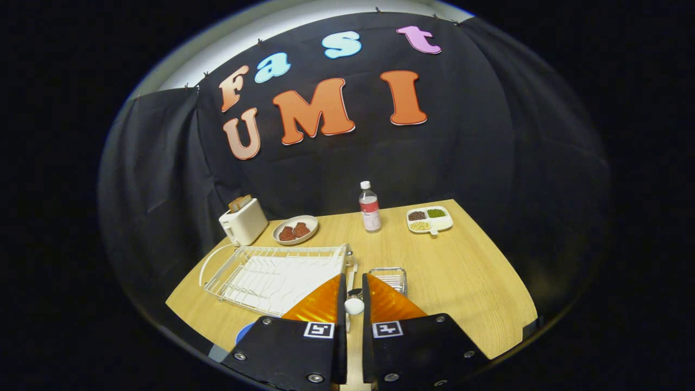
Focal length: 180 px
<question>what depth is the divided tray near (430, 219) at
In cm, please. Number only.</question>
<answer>54.1</answer>
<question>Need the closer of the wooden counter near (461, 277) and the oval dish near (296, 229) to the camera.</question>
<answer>wooden counter</answer>
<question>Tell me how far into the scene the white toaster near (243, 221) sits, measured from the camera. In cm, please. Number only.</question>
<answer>60.2</answer>
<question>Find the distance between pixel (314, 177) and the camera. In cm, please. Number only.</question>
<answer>78.9</answer>
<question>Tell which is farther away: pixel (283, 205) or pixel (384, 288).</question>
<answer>pixel (283, 205)</answer>
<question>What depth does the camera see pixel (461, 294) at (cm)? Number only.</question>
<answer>27.1</answer>
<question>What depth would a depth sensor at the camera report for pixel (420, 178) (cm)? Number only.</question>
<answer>70.3</answer>
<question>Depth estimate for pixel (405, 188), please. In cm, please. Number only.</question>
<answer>73.5</answer>
